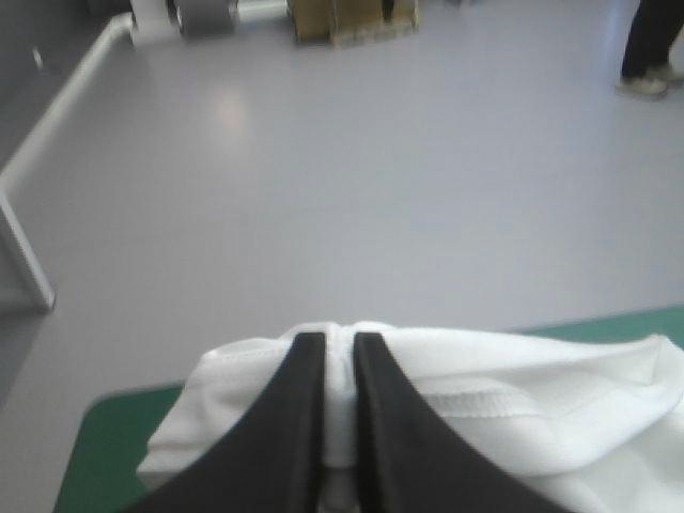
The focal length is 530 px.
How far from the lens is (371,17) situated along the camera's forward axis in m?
4.432

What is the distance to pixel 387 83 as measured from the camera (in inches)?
142.58

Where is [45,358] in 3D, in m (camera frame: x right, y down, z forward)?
(-1.052, 0.463, 1.923)

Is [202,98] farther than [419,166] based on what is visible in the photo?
Yes

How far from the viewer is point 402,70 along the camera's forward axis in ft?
12.551

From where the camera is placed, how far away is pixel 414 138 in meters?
2.913

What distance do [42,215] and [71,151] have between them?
725 mm

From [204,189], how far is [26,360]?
115.5 cm

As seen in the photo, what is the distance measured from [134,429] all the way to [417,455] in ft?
2.379

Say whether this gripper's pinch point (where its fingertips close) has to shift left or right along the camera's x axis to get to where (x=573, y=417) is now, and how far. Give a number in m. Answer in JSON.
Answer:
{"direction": "right", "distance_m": 0.054}

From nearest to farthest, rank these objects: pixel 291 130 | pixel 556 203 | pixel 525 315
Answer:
pixel 525 315, pixel 556 203, pixel 291 130

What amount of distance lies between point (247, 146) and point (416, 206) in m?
1.206

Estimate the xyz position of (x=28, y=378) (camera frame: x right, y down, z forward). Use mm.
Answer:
(-1070, 515, 1848)

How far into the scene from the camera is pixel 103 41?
5.058m

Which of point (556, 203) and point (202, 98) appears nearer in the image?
point (556, 203)

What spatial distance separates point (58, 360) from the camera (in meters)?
1.913

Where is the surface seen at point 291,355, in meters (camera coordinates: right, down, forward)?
(-0.009, 0.024, 0.102)

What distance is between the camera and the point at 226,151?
10.089 ft

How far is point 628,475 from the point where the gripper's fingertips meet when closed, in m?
0.073

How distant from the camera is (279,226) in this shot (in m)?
2.384

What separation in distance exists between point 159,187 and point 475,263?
67.71 inches

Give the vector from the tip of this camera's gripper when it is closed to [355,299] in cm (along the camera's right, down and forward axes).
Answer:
(6.2, 22.1, 179.2)

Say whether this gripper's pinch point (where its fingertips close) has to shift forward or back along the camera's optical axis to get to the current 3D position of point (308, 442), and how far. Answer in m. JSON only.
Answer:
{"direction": "back", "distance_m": 0.044}

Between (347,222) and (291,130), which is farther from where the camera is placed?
(291,130)

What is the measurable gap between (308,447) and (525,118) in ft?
10.283

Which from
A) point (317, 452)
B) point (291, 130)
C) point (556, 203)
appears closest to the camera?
point (317, 452)

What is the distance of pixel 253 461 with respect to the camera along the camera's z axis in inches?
2.73
